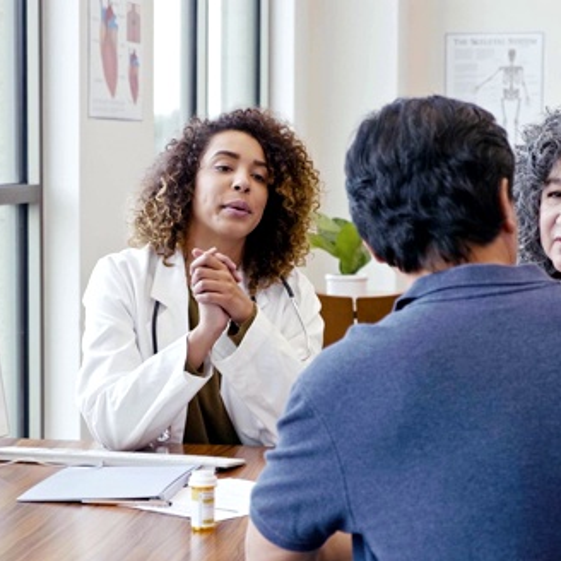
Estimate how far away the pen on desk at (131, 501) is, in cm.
232.0
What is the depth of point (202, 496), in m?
2.146
